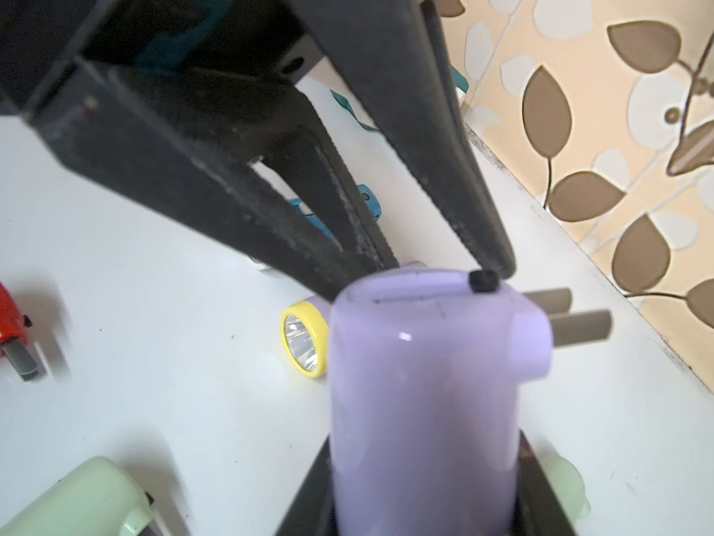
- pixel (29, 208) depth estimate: 0.27 meters.
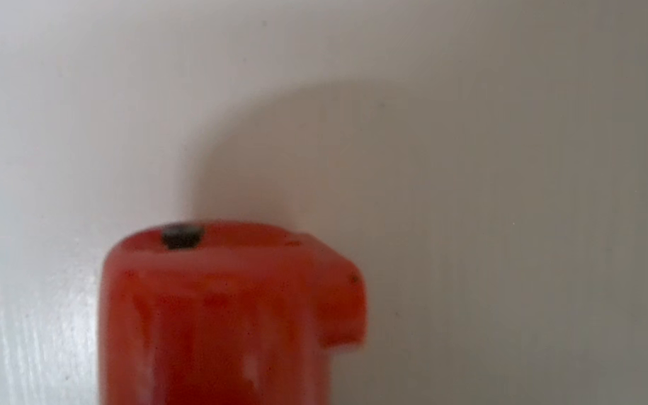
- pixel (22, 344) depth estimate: 0.10 meters.
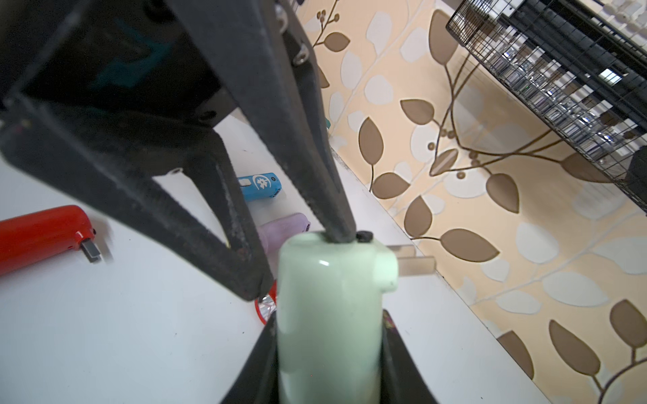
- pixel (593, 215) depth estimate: 0.40 meters.
